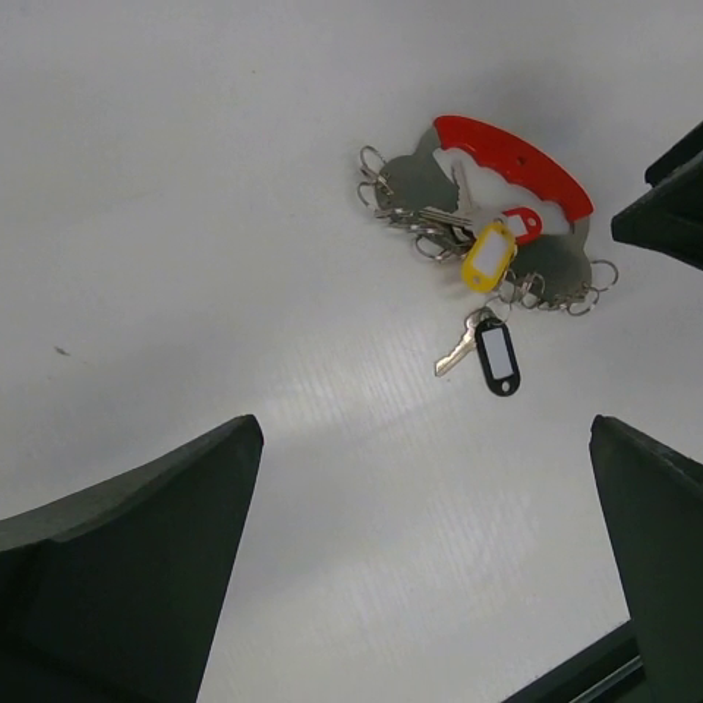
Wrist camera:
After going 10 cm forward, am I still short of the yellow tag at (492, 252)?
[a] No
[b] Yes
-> [b]
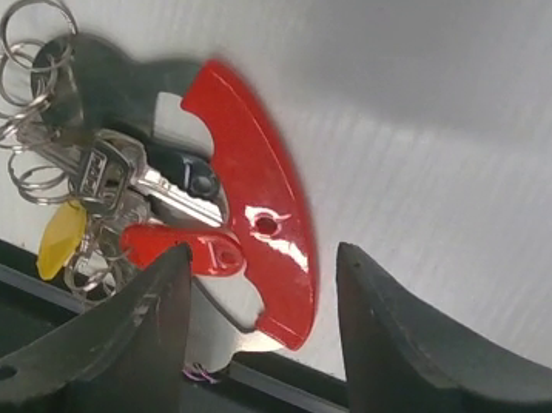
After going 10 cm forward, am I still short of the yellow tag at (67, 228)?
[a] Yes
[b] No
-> [b]
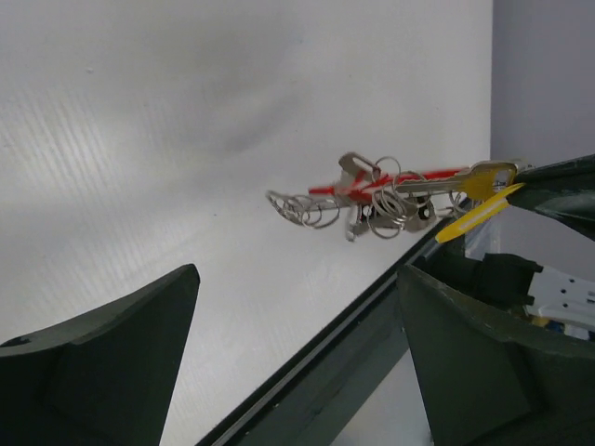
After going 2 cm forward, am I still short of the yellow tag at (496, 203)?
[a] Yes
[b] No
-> [a]
